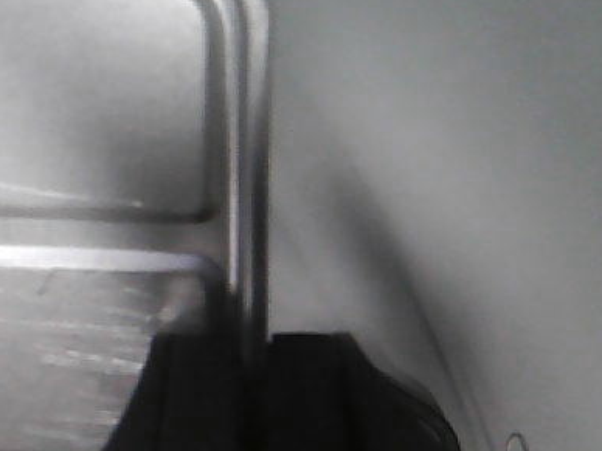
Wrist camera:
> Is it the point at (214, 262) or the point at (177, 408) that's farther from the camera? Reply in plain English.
When the point at (214, 262) and the point at (177, 408) are compared by camera distance, the farther is the point at (214, 262).
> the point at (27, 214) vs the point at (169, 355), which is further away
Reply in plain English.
Seen from the camera, of the point at (27, 214) and the point at (169, 355) the further one is the point at (27, 214).
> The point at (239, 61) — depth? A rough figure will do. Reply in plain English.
The estimated depth of the point at (239, 61) from the camera is 4 inches.
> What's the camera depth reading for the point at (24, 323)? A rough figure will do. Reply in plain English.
Along the camera's viewing axis, the point at (24, 323) is 5 inches out.
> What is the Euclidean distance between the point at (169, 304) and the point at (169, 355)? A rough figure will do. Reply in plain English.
As the crow flies, the point at (169, 304) to the point at (169, 355) is 1 inch.
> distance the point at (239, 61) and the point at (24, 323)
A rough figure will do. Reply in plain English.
From the point at (239, 61) to the point at (24, 323) it is 2 inches.
